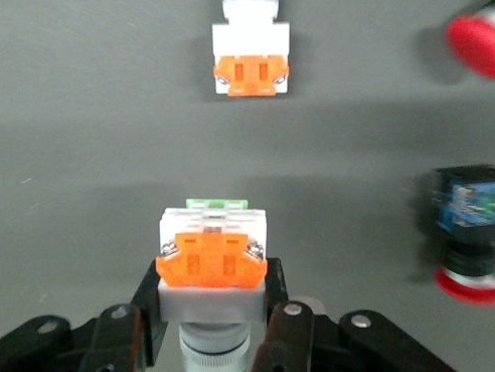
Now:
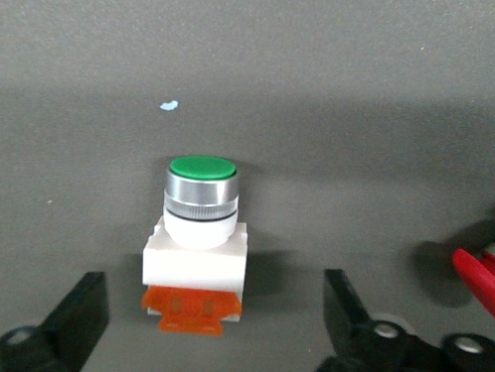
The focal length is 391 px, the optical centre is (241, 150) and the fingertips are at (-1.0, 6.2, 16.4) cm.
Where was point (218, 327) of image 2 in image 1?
[272, 87]
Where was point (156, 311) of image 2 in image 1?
[224, 78]
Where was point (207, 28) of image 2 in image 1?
out of view
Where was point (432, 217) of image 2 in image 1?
[430, 5]
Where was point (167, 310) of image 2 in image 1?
[233, 76]
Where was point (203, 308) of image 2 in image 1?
[260, 72]
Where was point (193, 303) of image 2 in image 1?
[252, 68]
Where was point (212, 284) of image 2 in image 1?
[264, 50]
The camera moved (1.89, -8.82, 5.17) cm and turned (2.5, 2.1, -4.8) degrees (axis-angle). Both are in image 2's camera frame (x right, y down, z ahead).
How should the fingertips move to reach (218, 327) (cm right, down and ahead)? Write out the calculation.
Same point in image 1: (272, 87)
Lens distortion: small
Corrected for the turn = (272, 87) rotated by (-2.5, -2.1, 4.8) degrees = (262, 107)
Shift in y = 107 - 327 = -220 px
Pixels from centre = 107 - 150 = -43 px
Depth = (focal length * move down - pixels from centre * move ahead) / shift = (391 * (-8.82) - (-43) * 5.17) / (-220) = (-3448.62 - (-222.31)) / (-220) = -3226.31 / (-220) = 14.7 cm
Right of the camera = (x - centre x) * depth / focal length = (218 - 241) * 14.7 / 391 = -0.9 cm
Down from the camera = (y - centre y) * depth / focal length = (327 - 150) * 14.7 / 391 = 6.7 cm
Offset = (right, down, depth) - fingertips = (-0.9, 6.7, 14.7) - (-1.0, 6.2, 16.4) = (0.1, 0.5, -1.7) cm
Is that point where the fingertips would close? yes
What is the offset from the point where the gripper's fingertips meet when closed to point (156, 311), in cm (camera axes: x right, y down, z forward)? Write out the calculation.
Same point in image 1: (224, 78)
Lens distortion: small
Corrected for the turn = (224, 78) rotated by (-2.5, -2.1, 4.8) degrees = (215, 94)
Shift in y = 94 - 311 = -217 px
Pixels from centre = 94 - 150 = -56 px
Depth = (focal length * move down - pixels from centre * move ahead) / shift = (391 * (-8.82) - (-56) * 5.17) / (-217) = (-3448.62 - (-289.52)) / (-217) = -3159.1 / (-217) = 14.6 cm
Right of the camera = (x - centre x) * depth / focal length = (156 - 241) * 14.6 / 391 = -3.2 cm
Down from the camera = (y - centre y) * depth / focal length = (311 - 150) * 14.6 / 391 = 6.0 cm
Offset = (right, down, depth) - fingertips = (-3.2, 6.0, 14.6) - (-1.0, 6.2, 16.4) = (-2.2, -0.2, -1.8) cm
Is that point where the fingertips would close? maybe
